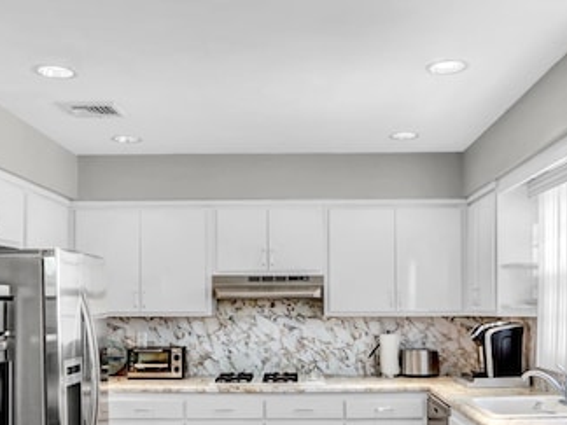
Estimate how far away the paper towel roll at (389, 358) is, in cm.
487.5
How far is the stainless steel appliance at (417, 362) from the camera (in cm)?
482.8
